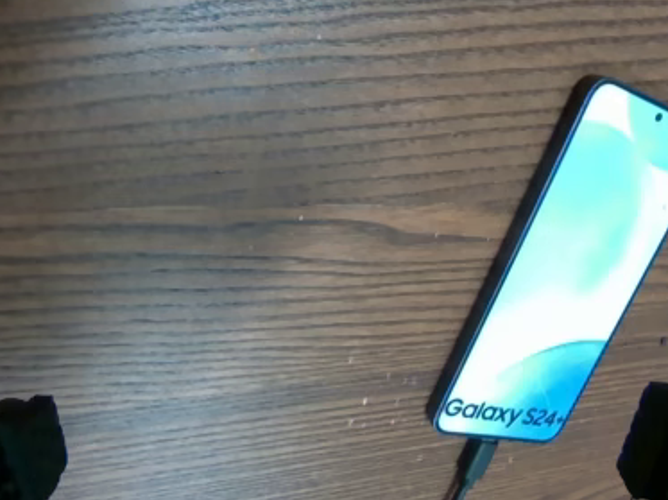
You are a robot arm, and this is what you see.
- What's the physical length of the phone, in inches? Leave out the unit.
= 6.1
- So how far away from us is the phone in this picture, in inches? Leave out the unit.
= 8.9
